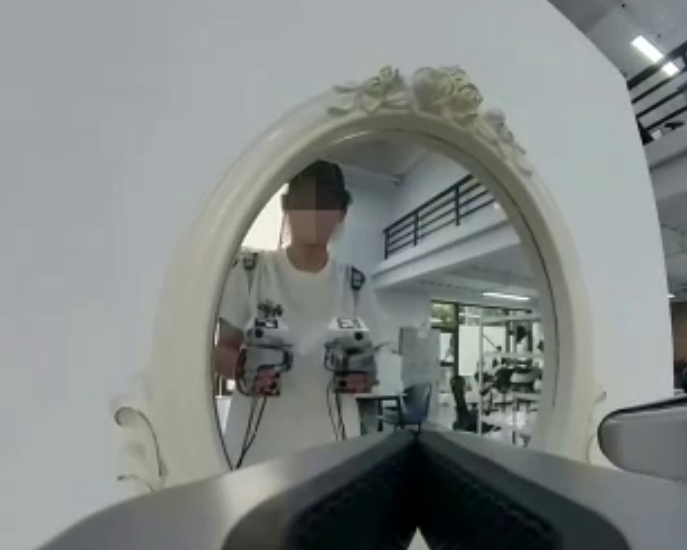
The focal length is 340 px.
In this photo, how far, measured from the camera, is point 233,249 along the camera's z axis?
12.73 inches

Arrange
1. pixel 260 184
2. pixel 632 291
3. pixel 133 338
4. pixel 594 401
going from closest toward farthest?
pixel 133 338 → pixel 260 184 → pixel 594 401 → pixel 632 291

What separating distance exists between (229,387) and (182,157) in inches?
9.03

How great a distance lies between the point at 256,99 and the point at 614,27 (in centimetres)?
550.5

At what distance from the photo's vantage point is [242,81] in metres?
0.354

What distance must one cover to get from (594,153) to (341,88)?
0.535 meters

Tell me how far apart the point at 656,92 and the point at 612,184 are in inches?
121.91

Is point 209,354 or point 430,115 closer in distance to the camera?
point 209,354

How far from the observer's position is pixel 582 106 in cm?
56.2

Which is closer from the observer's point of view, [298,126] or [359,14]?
[298,126]

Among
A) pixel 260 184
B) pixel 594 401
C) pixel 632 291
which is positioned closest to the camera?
pixel 260 184

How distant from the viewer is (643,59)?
3115 mm

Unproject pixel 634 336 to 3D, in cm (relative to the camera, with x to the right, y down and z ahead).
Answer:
(53.7, 12.4, 48.1)

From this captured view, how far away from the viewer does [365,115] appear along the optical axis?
376 millimetres

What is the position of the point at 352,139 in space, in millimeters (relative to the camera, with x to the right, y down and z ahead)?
(7, -163, 391)

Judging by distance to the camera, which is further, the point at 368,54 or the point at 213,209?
the point at 368,54

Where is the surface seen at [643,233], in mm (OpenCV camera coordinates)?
(656, -90, 558)

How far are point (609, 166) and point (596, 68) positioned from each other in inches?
14.01

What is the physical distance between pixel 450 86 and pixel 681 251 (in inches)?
186.88

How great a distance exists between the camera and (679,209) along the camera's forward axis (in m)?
2.054

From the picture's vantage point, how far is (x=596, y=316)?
17.51 inches

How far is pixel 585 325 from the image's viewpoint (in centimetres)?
40.9

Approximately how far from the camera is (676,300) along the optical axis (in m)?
3.958
